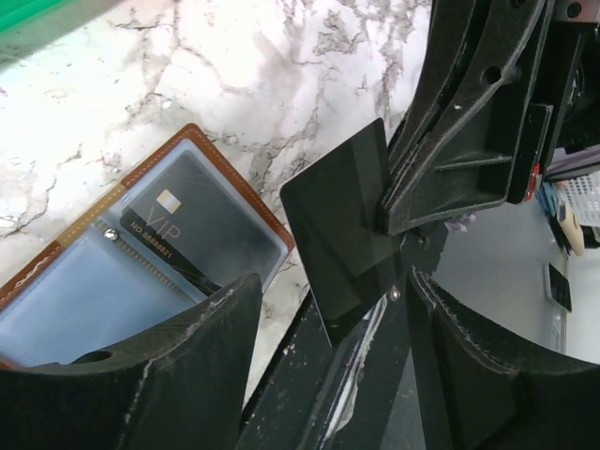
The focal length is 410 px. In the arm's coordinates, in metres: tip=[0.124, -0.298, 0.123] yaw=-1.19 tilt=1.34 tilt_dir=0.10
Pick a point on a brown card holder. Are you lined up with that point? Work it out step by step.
Brown card holder: at (21, 281)
Going straight down, the gripper lands at: (323, 283)
Offset right in the image ≈ -0.073 m
Offset up in the image ≈ 0.003 m
Image right, in the arm's axes = (cos(yaw), sin(yaw)) = (cos(-1.19), sin(-1.19)) = (0.372, -0.928)
Image up, in the arm's axes = (-sin(yaw), cos(yaw)) = (0.928, 0.372)
Move = offset right × image right + offset up × image up = -0.073 × (0.372, -0.928) + 0.003 × (0.928, 0.372) = (-0.024, 0.069) m
Goal = tip + move = (0.124, -0.298) + (-0.024, 0.069) = (0.100, -0.229) m
Length of the move = √((-0.024)² + 0.069²) = 0.073 m
Lined up (within 0.02 m)? 0.073 ≥ 0.02, so no
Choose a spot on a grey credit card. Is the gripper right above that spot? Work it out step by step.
Grey credit card: at (186, 217)
Going straight down, the gripper lands at: (323, 283)
Offset right in the image ≈ -0.012 m
Offset up in the image ≈ 0.046 m
Image right, in the arm's axes = (cos(yaw), sin(yaw)) = (cos(-1.19), sin(-1.19)) = (0.372, -0.928)
Image up, in the arm's axes = (-sin(yaw), cos(yaw)) = (0.928, 0.372)
Move = offset right × image right + offset up × image up = -0.012 × (0.372, -0.928) + 0.046 × (0.928, 0.372) = (0.038, 0.028) m
Goal = tip + move = (0.124, -0.298) + (0.038, 0.028) = (0.162, -0.270) m
Length of the move = √(0.038² + 0.028²) = 0.047 m
Lined up (within 0.02 m)? 0.047 ≥ 0.02, so no
